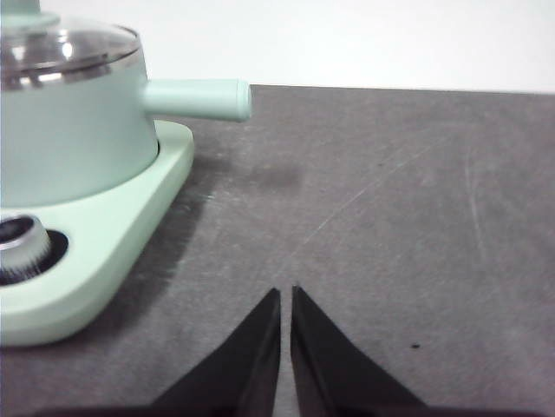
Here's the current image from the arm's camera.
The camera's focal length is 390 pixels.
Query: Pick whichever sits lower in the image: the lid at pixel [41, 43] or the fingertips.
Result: The fingertips are lower in the image.
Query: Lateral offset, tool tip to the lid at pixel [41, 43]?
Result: Close to 16.0 centimeters left.
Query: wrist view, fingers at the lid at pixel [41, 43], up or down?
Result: It's up.
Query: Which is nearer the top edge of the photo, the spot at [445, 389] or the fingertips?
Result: The fingertips are closer to the top edge than the spot at [445, 389].
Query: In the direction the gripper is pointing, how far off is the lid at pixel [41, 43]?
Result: Something like 17.4 centimeters.
